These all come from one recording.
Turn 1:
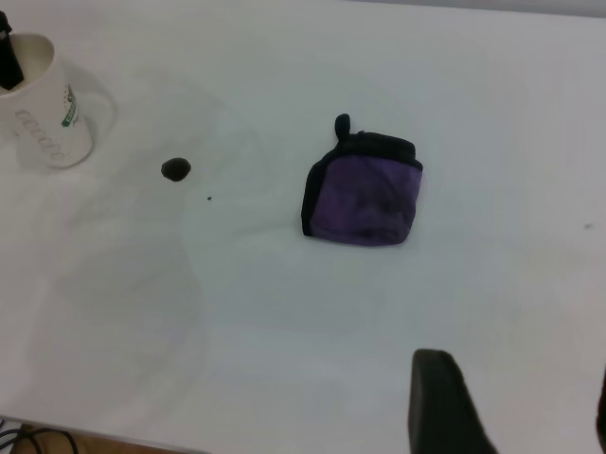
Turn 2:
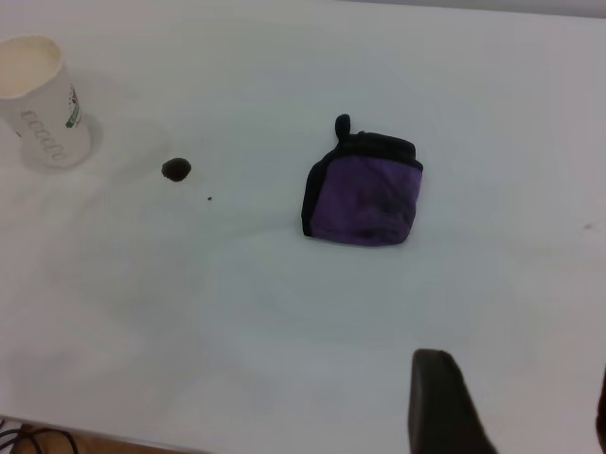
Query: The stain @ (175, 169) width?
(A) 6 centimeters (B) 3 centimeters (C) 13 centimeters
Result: B
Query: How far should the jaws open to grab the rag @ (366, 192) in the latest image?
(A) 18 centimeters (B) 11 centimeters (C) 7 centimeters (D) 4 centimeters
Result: B
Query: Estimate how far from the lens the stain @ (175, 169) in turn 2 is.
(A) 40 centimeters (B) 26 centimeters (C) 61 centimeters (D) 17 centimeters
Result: C
